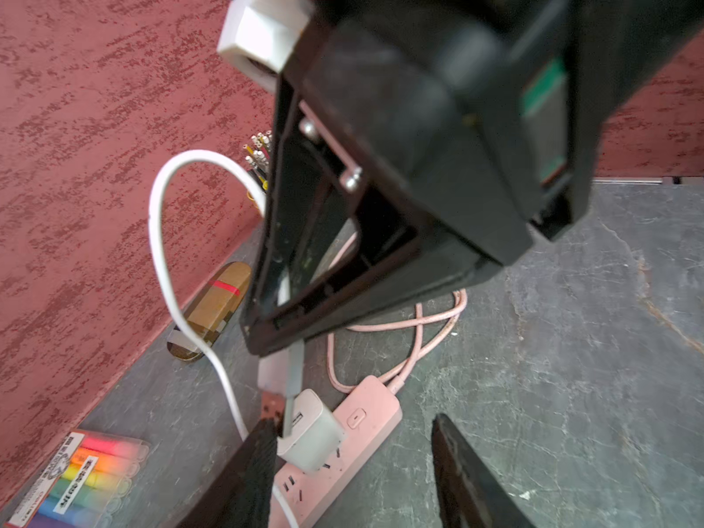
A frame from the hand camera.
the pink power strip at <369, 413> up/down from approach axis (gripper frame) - 15.2 centimeters down
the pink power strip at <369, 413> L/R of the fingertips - right
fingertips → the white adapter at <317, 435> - 15.7 centimeters
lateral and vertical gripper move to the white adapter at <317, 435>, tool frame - 2.8 centimeters left and 12.8 centimeters down
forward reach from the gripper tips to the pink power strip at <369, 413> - 12.3 centimeters
